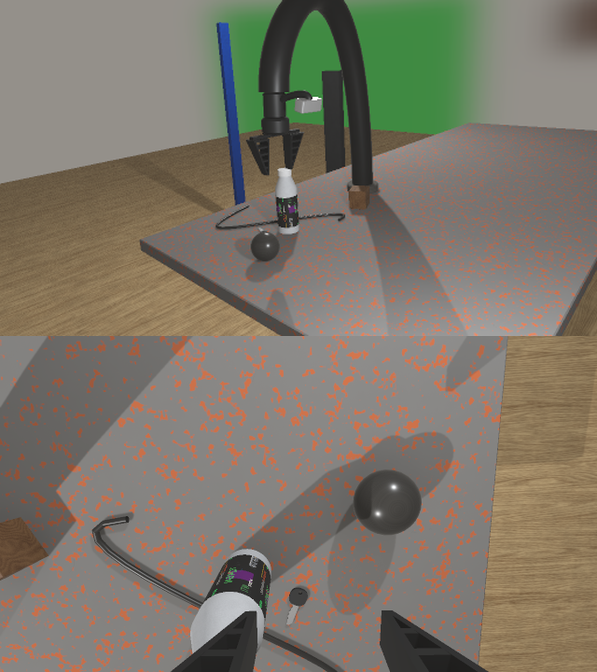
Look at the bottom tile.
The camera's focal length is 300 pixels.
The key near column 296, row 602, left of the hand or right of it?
left
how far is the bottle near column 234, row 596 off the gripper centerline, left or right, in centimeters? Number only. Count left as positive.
5
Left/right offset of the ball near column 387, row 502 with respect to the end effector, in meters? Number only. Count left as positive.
-0.06
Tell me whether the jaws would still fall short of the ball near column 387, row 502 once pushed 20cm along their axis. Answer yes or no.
No.
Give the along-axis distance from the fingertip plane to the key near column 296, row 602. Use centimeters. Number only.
16
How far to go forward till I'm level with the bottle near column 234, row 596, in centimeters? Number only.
7
